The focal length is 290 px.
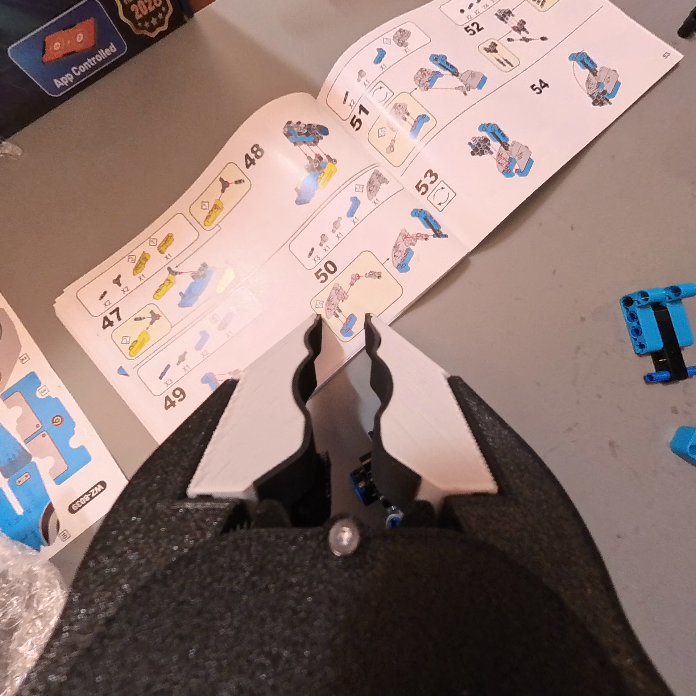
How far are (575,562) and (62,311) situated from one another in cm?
22.8

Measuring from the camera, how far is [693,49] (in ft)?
0.581

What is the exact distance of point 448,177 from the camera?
0.154 meters

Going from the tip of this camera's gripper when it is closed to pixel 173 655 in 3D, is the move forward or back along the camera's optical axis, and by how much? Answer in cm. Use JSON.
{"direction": "back", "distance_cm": 11.3}

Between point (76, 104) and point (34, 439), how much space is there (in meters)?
0.194

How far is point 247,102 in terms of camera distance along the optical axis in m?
0.174

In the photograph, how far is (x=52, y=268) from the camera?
161 mm

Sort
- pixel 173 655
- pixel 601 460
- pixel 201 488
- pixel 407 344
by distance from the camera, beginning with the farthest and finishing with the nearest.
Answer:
pixel 601 460 → pixel 407 344 → pixel 201 488 → pixel 173 655

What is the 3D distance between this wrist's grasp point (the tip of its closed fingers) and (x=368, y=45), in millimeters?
152

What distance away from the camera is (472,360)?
154 millimetres

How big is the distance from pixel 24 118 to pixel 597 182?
13.03 inches

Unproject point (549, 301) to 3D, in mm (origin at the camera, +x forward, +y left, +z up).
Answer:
(158, -109, 25)

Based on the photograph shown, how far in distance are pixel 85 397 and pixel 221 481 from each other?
5.49 inches

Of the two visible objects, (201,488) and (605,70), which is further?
(605,70)

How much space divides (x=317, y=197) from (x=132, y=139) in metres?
0.122

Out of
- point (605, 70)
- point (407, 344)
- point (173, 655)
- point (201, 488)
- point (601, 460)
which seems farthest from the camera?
point (605, 70)

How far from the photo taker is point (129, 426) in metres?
0.150

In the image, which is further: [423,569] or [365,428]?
[365,428]

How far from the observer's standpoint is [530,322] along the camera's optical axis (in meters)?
0.156

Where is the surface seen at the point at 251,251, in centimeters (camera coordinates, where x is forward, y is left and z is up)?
(15.4, 5.1, 5.1)

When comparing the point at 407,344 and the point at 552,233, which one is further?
the point at 552,233

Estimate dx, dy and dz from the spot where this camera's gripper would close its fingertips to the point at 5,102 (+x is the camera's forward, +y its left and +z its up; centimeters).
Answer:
(0.5, 18.5, 11.8)

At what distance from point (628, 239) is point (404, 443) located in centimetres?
18.7

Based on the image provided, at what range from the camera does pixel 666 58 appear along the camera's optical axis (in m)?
0.173

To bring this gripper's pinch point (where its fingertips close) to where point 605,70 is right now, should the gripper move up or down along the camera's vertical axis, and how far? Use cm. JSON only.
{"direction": "up", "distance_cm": 15.0}

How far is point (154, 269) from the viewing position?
15.9cm

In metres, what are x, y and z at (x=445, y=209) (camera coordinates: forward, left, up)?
(0.157, -0.053, 0.074)
